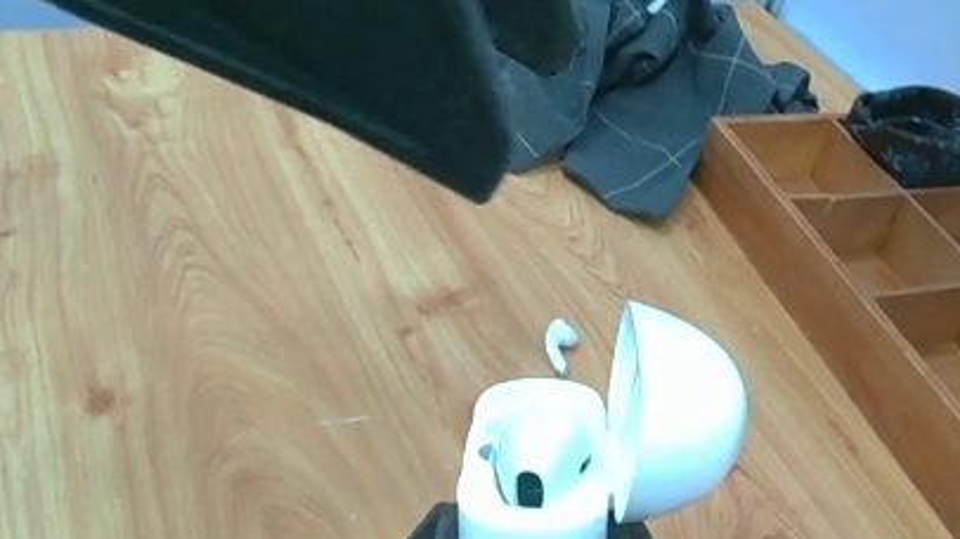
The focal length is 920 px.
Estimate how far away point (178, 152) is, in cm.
53.1
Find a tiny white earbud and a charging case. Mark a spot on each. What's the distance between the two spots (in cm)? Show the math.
Tiny white earbud: pixel (542, 452), depth ≈ 13.0 cm
Charging case: pixel (667, 429), depth ≈ 11.7 cm
Gap across the image ≈ 1.7 cm
Depth gap = 13.0 − 11.7 = 1.3 cm
Total distance = √(gap across the image² + depth gap²) = √(1.7² + 1.3²) = 2.1 cm
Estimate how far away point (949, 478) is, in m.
0.430
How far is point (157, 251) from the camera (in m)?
0.469
